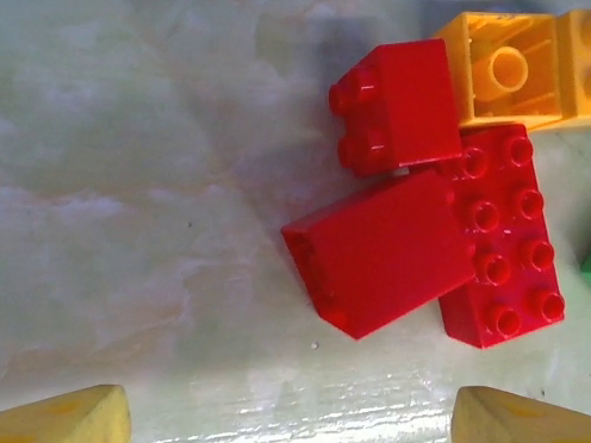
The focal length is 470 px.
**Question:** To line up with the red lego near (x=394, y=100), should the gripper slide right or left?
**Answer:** Right.

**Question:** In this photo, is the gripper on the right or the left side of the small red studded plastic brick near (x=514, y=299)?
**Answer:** Left.

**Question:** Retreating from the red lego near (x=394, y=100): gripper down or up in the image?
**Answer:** Down.

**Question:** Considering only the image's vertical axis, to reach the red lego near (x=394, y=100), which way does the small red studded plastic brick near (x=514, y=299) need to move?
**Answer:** Up.

